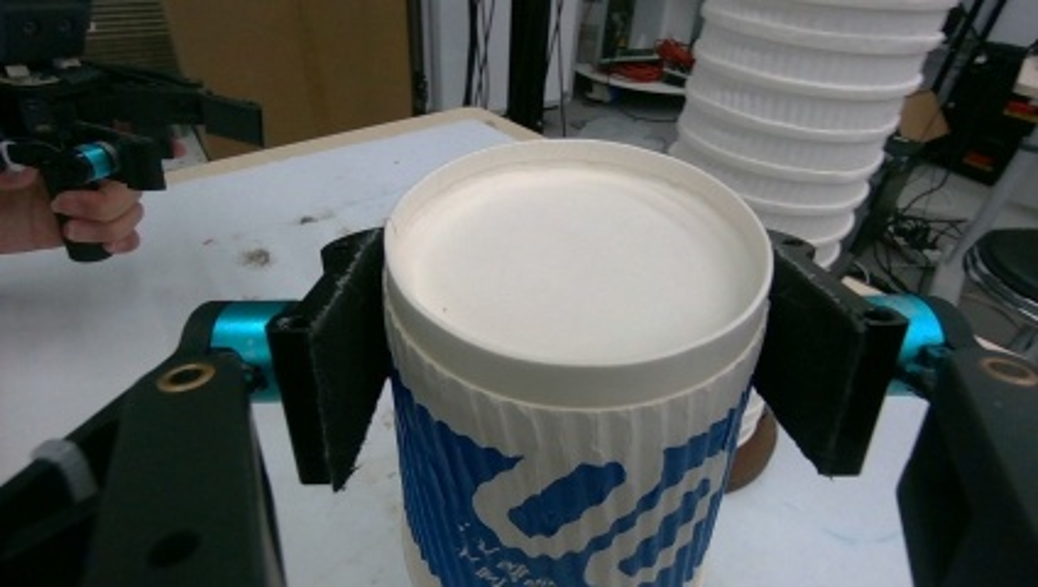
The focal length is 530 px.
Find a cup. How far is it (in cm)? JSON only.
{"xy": [578, 253], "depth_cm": 8.4}
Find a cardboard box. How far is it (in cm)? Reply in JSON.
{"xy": [307, 57], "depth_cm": 178.0}
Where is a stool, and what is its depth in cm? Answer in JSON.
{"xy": [1000, 262], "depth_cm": 89.1}
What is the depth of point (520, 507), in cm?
7.7
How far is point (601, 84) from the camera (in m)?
2.883
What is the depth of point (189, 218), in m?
0.467
